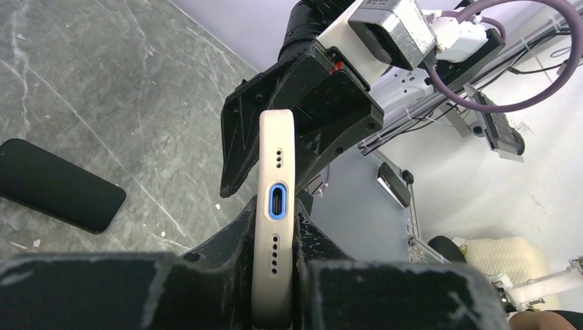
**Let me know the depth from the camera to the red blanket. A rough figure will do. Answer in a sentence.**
This image doesn't seem to have a red blanket in it.

